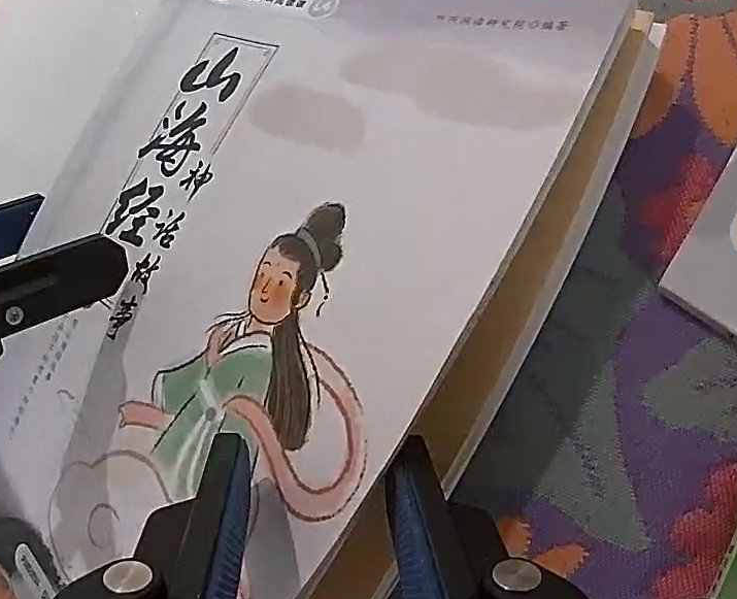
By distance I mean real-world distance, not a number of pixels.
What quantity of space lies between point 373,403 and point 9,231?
153mm

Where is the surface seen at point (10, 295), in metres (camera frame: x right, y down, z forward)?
(-0.090, -0.001, 0.143)

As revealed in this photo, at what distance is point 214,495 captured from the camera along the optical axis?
3.88 inches

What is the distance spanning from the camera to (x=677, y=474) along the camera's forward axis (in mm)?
118

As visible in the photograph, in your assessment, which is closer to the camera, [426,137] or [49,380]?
[426,137]

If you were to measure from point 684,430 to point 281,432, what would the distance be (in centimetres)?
8.6

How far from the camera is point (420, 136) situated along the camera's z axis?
140 millimetres

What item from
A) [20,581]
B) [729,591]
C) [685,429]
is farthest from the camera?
[20,581]

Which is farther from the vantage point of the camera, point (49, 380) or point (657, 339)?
point (49, 380)

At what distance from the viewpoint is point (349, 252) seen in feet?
0.46

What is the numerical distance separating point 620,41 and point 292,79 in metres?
0.09

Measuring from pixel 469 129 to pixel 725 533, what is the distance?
0.333 ft

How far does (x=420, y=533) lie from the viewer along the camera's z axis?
9.1cm

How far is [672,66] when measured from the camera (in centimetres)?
14.7

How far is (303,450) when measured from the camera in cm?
12.6

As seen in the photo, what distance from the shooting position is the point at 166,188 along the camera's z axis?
0.18 meters

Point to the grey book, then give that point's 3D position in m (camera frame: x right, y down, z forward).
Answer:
(301, 223), at (-0.016, -0.018, 0.151)

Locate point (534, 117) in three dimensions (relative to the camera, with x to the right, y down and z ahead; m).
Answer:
(0.035, -0.038, 0.126)
